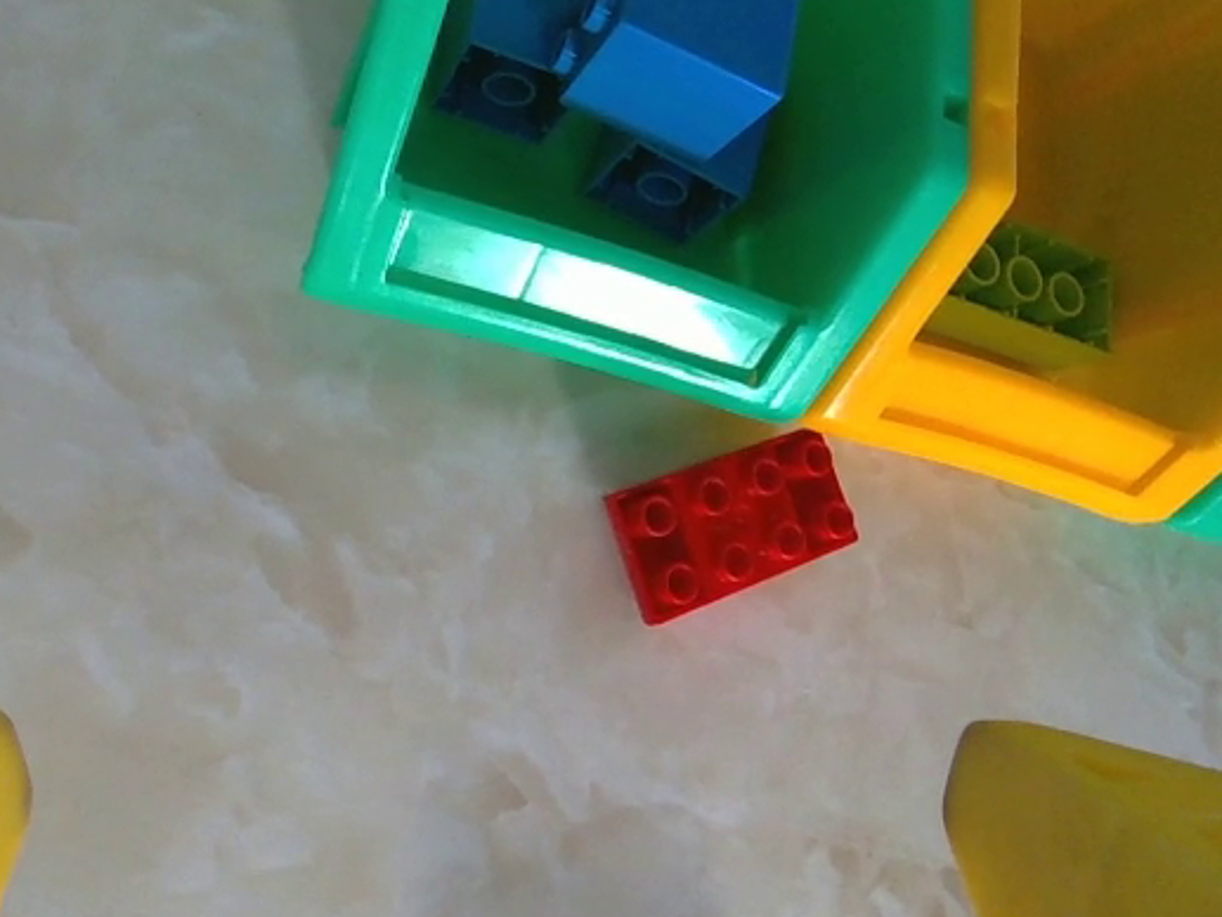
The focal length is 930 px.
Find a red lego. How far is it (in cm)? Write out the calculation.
Position in the image: (748, 514)
Opposite edges: (712, 462), (753, 582)
Apparent span = sqrt((753 - 712)^2 + (582 - 462)^2) = 127 px
True span ≈ 3.0 cm
Distance = focal length * true span / apparent span = 930 * 3.0 / 127 = 22.0 cm
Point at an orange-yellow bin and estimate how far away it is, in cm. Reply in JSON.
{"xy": [1126, 53], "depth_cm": 29.1}
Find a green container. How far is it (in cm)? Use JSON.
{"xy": [459, 228], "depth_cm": 18.5}
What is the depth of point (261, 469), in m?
0.21
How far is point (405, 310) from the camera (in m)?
0.20
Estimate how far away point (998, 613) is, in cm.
26.9
